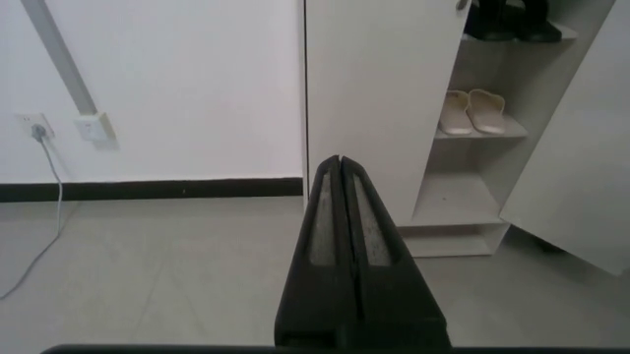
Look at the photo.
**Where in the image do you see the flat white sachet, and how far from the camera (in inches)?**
I don't see a flat white sachet.

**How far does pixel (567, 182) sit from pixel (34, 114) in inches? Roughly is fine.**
~48 inches

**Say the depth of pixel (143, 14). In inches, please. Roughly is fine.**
Pixel (143, 14) sits about 26 inches away.

